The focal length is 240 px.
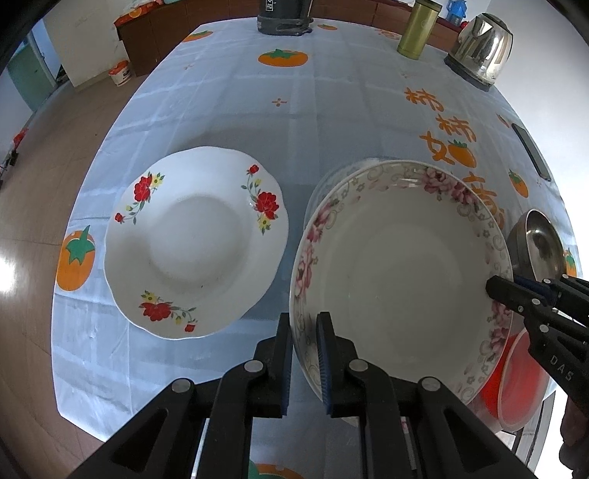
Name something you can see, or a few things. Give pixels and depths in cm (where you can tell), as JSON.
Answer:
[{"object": "steel bowl", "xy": [540, 239]}, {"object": "whole red-flowered plate", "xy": [196, 239], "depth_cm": 20.9}, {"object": "tablecloth", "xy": [230, 100], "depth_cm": 28.7}, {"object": "orange bowl", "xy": [520, 386]}]

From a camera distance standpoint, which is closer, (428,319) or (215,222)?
(428,319)

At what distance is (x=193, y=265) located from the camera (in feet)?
0.655

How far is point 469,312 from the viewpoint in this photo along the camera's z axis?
14.0 centimetres

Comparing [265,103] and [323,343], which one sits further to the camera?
[265,103]

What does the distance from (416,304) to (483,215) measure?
3.42 inches

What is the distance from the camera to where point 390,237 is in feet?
0.498

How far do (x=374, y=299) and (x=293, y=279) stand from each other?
0.066m

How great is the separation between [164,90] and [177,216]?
27.9 cm

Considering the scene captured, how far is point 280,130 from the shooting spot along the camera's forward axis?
10.40 inches

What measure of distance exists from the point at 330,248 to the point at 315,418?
14.5 centimetres

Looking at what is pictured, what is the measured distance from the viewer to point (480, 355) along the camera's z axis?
119mm

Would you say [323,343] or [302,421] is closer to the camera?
[323,343]

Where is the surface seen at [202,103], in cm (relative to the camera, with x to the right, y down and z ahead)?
(-13.4, -19.9, 28.6)

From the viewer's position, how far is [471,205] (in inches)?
5.54

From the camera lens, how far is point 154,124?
0.273m

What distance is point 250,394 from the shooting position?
0.063m

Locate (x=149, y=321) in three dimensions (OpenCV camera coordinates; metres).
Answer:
(-0.118, 0.063, 0.157)
